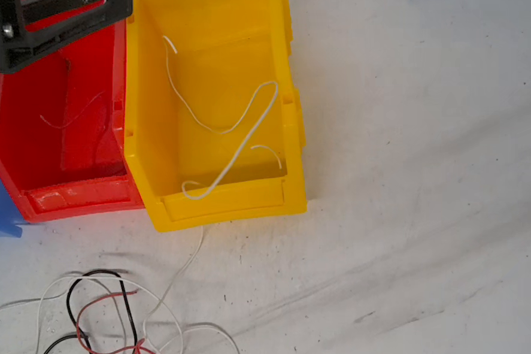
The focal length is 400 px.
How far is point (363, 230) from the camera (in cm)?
30.8
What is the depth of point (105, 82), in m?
0.401
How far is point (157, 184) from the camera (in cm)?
30.7
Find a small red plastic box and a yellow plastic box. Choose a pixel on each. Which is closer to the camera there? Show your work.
Small red plastic box: at (60, 103), depth ≈ 39.8 cm
Yellow plastic box: at (215, 6), depth ≈ 32.9 cm
Depths: 32.9 < 39.8
Closer: yellow plastic box
